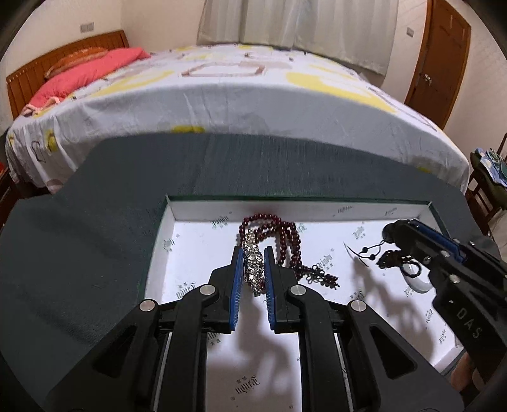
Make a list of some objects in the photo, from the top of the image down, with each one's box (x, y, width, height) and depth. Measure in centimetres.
bed: [6, 32, 463, 161], 31.8 cm
white box: [145, 199, 315, 213], 10.6 cm
dark red bead necklace: [239, 214, 100, 74], 17.9 cm

